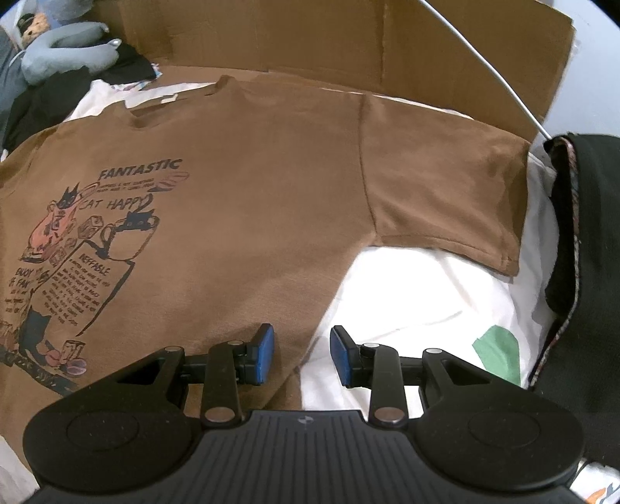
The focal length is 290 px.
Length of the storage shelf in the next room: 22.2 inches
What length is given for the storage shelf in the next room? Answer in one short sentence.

The storage shelf is 22.2 inches long.

Estimate depth: the brown T-shirt @ column 240, row 202.

23.3 cm

Could you work out the distance between the cardboard wall @ column 329, row 43 and the white sheet @ column 419, row 295?

39.0 cm

I need to know which of the white sheet @ column 419, row 295 and the spot at column 301, row 121 is farther from the camera.

the spot at column 301, row 121

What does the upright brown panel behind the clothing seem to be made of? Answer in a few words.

It looks like cardboard

Give the depth of the cardboard wall @ column 329, row 43 relative to the camera.

34.3 cm

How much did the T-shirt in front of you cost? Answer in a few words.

Can't tell from the photo

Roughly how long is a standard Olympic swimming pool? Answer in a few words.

50 metres

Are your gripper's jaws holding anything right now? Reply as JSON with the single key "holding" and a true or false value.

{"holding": false}

